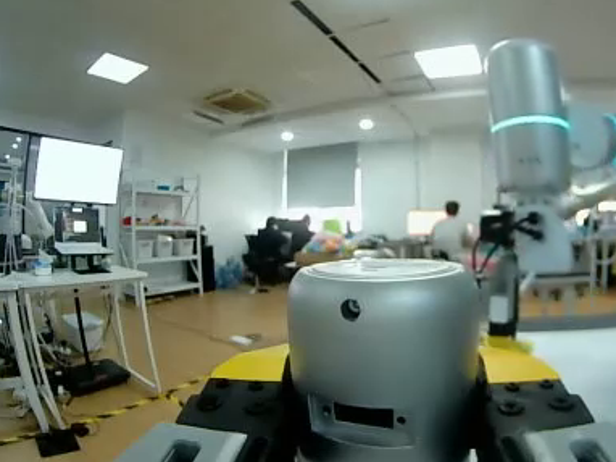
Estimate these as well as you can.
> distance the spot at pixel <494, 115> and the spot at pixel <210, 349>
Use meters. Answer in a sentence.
The distance separating the spot at pixel <494, 115> and the spot at pixel <210, 349> is roughly 2.78 m.
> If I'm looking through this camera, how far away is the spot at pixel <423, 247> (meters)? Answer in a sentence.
The range from the camera to the spot at pixel <423, 247> is 4.64 m.
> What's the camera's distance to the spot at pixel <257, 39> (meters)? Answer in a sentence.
The distance from the camera to the spot at pixel <257, 39> is 2.71 m.
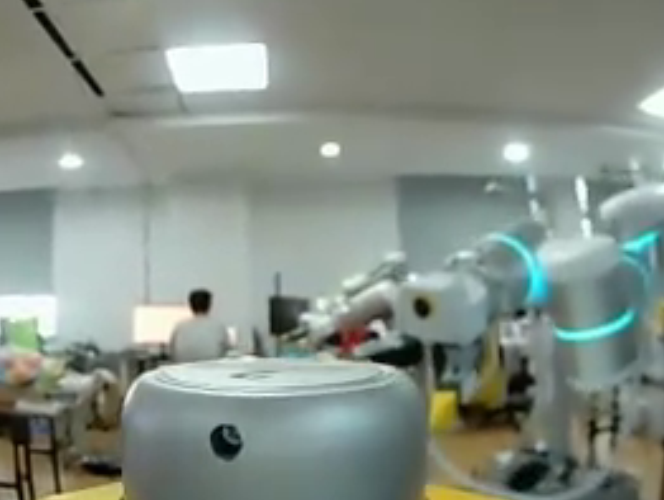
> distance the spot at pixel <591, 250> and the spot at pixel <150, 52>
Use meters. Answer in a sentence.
The distance separating the spot at pixel <591, 250> and the spot at pixel <150, 52> is roughly 2.98 m.
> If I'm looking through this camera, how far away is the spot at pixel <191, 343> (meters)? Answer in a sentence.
The range from the camera to the spot at pixel <191, 343> is 3.94 m.
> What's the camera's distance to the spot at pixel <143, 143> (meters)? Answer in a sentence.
The distance from the camera to the spot at pixel <143, 143> is 4.08 m.
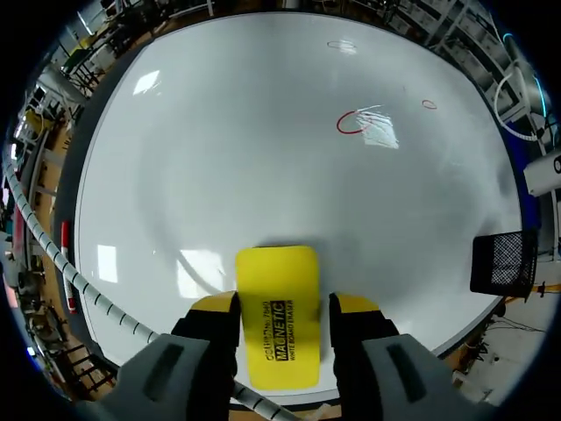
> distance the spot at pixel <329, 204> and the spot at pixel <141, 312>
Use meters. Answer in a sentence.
The distance separating the spot at pixel <329, 204> and the spot at pixel <141, 312> is roughly 0.19 m.
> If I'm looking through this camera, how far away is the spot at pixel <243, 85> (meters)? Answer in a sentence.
The range from the camera to the spot at pixel <243, 85> is 0.15 m.
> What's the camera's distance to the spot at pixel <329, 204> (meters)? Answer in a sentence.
The distance from the camera to the spot at pixel <329, 204> is 0.14 m.
